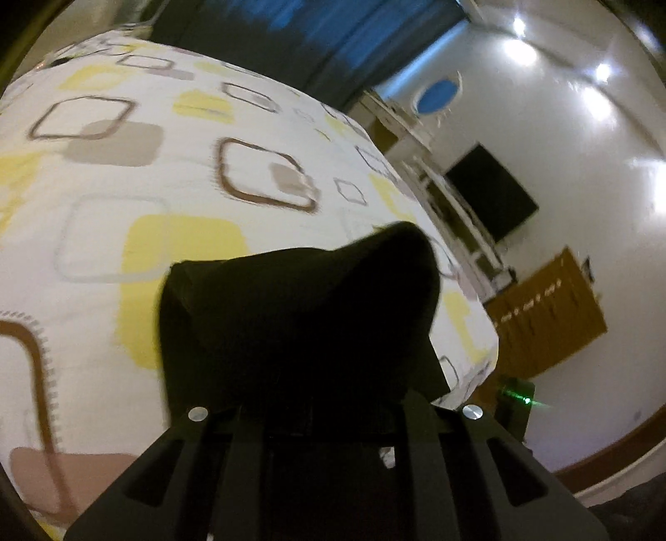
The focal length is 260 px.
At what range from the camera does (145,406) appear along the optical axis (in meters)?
0.16

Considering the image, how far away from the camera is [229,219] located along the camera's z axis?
36.3cm

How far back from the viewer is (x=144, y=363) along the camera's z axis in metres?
0.18

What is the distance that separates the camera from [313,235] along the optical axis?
483 mm

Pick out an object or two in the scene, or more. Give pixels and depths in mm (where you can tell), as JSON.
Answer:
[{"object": "dark screen", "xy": [491, 192], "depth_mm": 1732}, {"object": "pants", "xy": [300, 325]}, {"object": "white sheet", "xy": [124, 187], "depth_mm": 255}]

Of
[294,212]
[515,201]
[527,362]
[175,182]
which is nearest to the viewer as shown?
[175,182]

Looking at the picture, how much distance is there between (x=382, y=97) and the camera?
262.9cm

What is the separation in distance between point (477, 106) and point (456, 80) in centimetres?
53.8

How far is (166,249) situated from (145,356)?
0.14m

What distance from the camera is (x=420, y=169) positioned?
2.19 meters

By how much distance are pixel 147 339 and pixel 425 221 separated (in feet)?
3.69

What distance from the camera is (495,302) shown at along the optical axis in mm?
1534

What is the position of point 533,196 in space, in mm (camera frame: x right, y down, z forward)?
(1716, -699, 1599)

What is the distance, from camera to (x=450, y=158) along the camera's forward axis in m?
2.21

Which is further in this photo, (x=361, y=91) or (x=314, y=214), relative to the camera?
(x=361, y=91)

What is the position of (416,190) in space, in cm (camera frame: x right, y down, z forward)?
(74.3, -78.4, 211.2)

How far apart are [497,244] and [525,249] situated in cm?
26.4

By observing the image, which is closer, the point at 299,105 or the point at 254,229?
the point at 254,229
